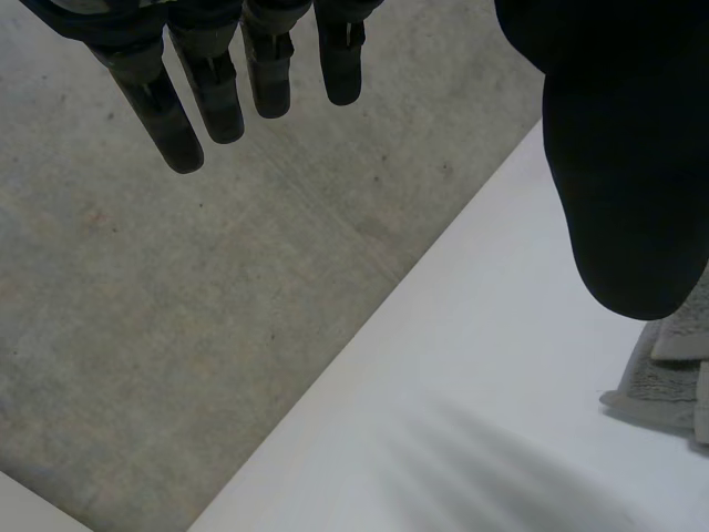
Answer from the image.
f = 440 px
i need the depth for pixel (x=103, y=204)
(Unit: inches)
23.9 in
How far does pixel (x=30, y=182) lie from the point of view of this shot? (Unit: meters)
0.578 m
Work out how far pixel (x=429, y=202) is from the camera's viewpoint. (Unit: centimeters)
77.4 cm
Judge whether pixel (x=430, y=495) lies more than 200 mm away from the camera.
Yes
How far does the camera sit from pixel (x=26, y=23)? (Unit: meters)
0.574 m
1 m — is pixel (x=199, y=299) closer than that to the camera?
Yes
